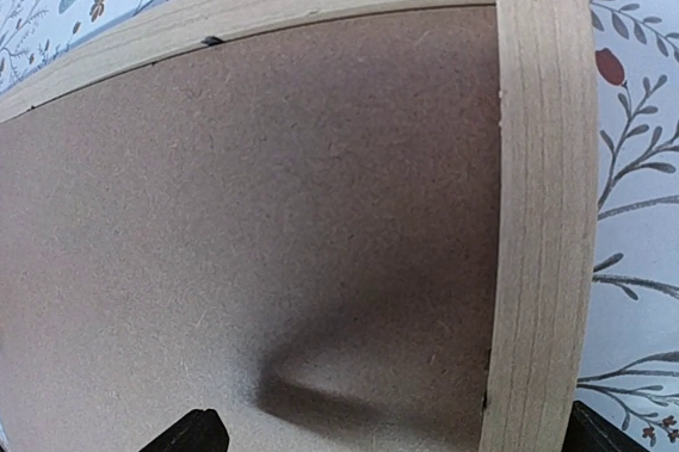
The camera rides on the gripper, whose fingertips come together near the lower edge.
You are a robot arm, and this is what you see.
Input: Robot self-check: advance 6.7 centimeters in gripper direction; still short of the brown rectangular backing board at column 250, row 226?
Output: no
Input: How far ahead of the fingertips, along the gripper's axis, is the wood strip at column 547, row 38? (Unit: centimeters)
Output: Still 2.1 centimeters.
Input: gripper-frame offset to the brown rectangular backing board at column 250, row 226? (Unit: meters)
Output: Move 0.036 meters left, 0.043 meters up and 0.032 meters forward.
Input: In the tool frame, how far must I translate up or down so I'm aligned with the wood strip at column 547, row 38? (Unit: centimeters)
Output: In the gripper's own frame, the vertical correction needed to align with the wood strip at column 547, row 38 is 9.1 centimeters up.
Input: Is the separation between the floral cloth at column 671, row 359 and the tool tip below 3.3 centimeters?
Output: no
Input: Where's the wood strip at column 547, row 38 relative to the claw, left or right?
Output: Right for the wood strip at column 547, row 38.
